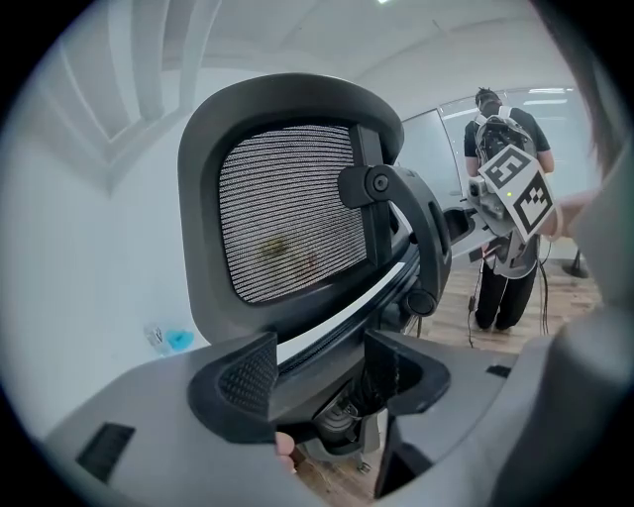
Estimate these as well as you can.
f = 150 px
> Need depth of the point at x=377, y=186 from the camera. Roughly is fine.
0.10 metres.
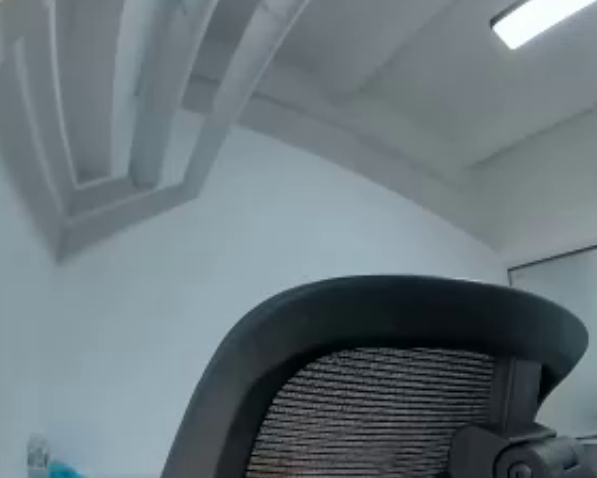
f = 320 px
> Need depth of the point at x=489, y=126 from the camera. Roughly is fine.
2.47 metres.
